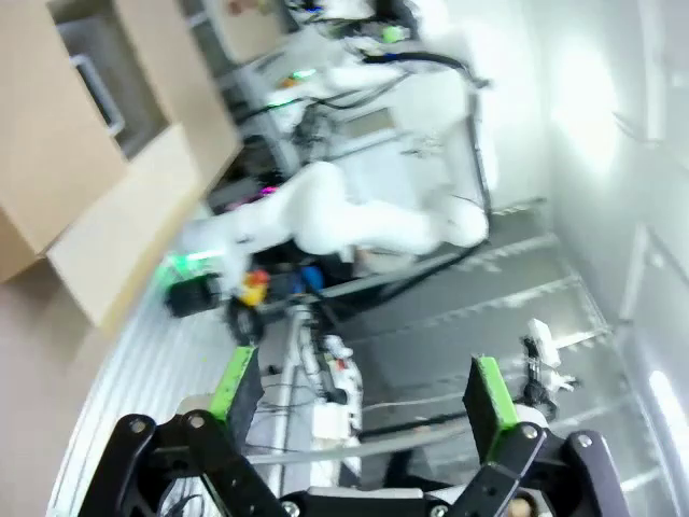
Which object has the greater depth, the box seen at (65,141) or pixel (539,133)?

pixel (539,133)

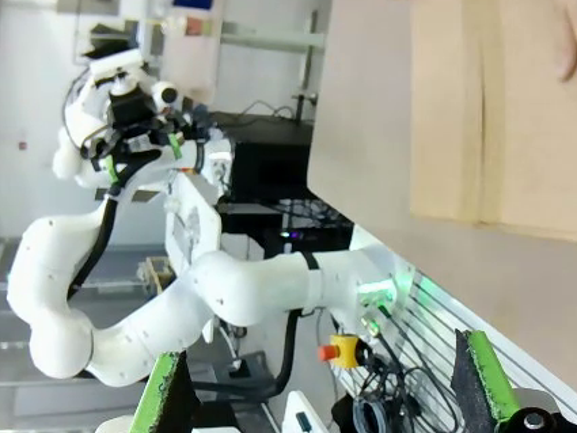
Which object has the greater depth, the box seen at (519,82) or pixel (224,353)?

pixel (224,353)

